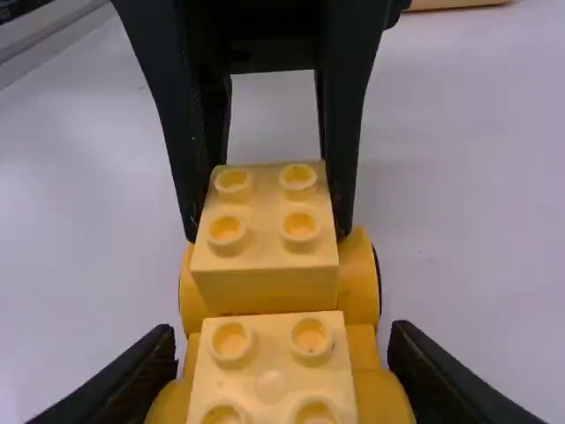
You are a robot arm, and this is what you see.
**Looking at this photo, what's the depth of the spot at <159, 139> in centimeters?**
22.0

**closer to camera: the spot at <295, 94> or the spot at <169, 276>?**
spot at <169, 276>

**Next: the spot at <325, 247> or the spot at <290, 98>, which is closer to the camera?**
spot at <325, 247>

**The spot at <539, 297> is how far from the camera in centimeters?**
11.7

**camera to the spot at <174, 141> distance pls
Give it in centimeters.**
8.4

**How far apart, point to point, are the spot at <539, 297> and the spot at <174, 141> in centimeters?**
12.7

